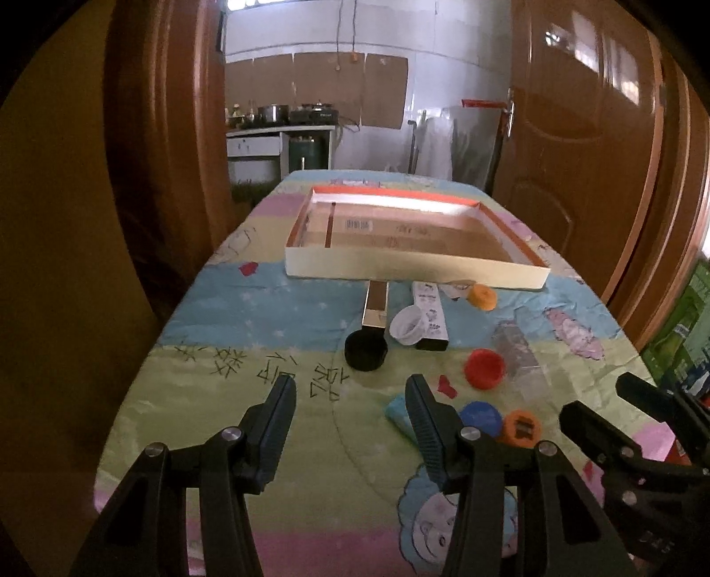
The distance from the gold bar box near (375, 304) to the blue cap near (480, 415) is 12 cm.
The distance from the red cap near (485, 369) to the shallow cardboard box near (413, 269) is 12 cm.
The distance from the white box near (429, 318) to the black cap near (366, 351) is 7 cm.
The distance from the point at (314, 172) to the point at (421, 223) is 43 cm.
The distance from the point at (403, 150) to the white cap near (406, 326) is 217 cm.
